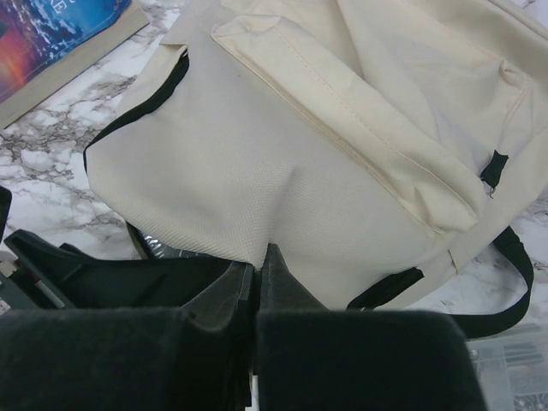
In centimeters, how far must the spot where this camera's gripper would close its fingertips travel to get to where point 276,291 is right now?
6.0

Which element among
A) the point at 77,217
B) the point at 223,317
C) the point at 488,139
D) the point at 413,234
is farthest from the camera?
the point at 77,217

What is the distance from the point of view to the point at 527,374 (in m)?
0.311

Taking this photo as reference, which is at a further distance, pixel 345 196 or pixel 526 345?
pixel 526 345

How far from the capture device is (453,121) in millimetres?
291

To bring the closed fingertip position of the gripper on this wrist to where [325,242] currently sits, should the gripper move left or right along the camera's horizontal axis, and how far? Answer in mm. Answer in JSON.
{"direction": "right", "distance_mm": 34}

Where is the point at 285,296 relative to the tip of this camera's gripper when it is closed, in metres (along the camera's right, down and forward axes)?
(0.008, 0.003, -0.063)

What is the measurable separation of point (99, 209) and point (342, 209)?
0.964 feet

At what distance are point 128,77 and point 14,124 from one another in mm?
145

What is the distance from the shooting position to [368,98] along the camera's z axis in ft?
0.809

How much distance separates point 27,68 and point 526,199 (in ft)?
1.694

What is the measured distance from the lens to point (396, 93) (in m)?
0.276

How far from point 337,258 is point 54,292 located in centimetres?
16.3

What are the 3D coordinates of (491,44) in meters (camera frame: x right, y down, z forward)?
(0.197, -0.150, 0.303)

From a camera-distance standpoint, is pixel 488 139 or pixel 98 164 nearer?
pixel 98 164

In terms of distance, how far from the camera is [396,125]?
24.0 centimetres

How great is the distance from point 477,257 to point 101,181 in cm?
36.3

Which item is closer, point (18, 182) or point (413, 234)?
point (413, 234)

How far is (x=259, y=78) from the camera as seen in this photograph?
0.853 feet

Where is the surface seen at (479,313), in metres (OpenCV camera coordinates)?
(0.214, 0.112, 0.351)

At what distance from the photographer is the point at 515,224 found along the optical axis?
35.5 centimetres

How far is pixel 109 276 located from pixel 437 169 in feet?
0.758

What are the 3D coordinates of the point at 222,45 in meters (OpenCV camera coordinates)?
(-0.045, -0.133, 0.274)

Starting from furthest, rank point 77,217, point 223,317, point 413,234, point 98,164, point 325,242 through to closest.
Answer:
point 77,217, point 413,234, point 325,242, point 98,164, point 223,317

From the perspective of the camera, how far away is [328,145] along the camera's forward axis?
233mm

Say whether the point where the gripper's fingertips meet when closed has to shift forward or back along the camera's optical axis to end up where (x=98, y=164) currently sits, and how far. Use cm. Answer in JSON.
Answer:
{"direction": "forward", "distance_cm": 2.1}

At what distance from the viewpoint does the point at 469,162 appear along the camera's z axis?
0.923 feet
